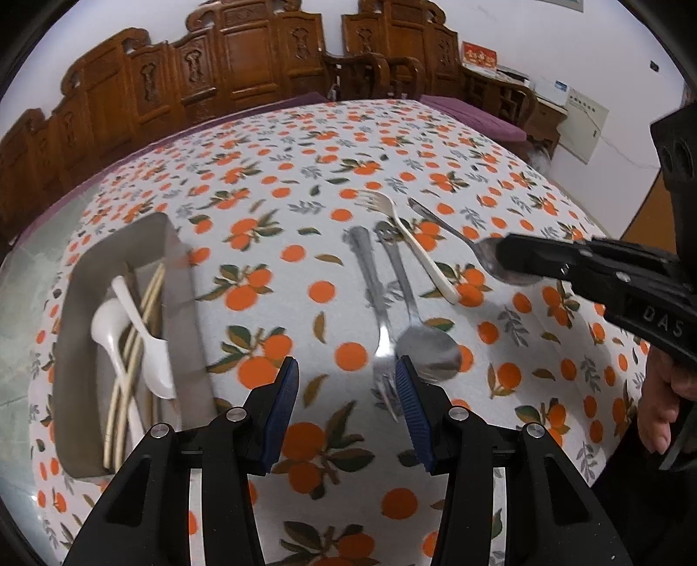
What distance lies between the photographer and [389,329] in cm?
18.6

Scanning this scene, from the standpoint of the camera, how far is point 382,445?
14.0 cm

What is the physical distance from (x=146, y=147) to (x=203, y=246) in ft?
3.48

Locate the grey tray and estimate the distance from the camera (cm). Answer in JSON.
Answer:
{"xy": [131, 244], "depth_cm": 19.1}

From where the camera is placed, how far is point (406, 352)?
0.17 m

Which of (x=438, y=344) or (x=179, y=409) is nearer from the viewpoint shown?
(x=179, y=409)

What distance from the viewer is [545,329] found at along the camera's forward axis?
185mm

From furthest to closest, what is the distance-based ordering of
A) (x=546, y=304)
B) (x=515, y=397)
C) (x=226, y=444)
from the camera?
1. (x=546, y=304)
2. (x=515, y=397)
3. (x=226, y=444)

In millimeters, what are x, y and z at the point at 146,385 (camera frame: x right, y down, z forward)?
(-151, 67, 151)

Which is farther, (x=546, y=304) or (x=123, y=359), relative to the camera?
(x=546, y=304)

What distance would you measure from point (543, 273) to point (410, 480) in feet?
0.44

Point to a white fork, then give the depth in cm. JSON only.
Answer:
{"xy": [414, 244], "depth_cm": 22.3}

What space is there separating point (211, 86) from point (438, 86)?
1.16 m

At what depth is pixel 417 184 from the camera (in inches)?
11.80

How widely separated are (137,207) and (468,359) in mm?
448

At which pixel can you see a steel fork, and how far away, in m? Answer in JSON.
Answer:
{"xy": [370, 283], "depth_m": 0.209}

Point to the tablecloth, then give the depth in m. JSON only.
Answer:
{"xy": [305, 183], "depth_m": 0.294}

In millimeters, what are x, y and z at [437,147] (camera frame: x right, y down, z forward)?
(148, -248, 378)

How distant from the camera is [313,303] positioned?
19.8cm

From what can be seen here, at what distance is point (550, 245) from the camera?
0.10 meters

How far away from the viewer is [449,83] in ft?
3.54
